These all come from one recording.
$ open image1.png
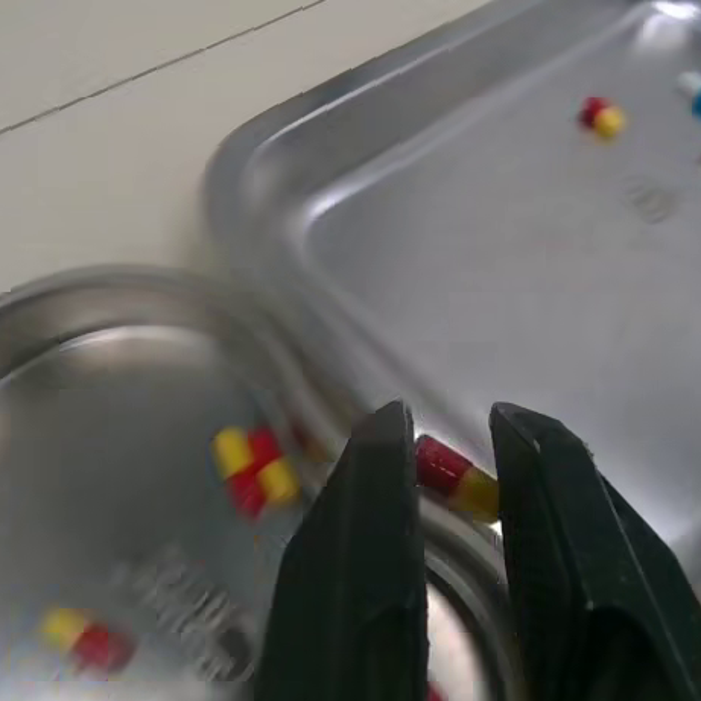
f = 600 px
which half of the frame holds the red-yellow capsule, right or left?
left
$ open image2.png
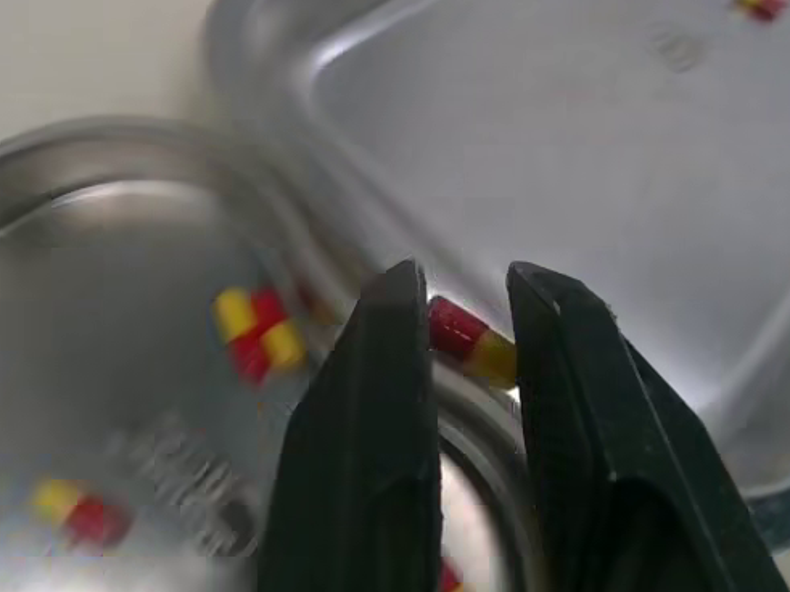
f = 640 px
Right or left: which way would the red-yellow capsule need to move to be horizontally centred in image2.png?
right
